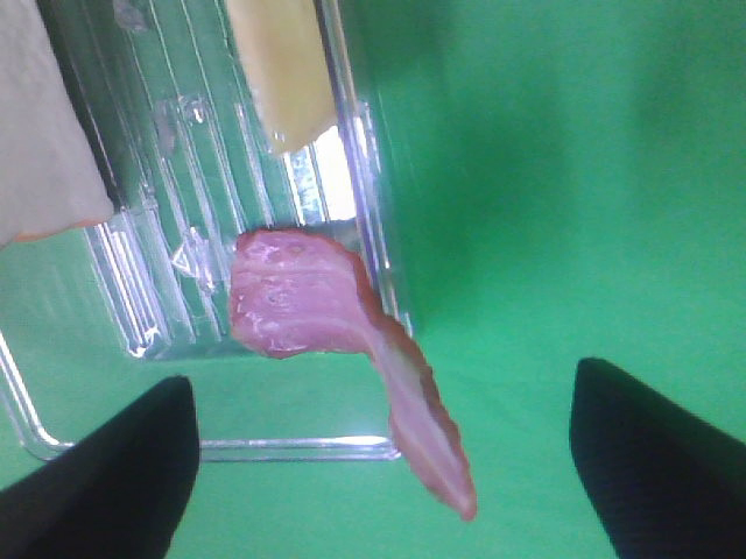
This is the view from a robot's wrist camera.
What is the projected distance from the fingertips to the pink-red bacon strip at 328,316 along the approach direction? That'd be 7.4 centimetres.
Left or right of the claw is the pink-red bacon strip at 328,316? left
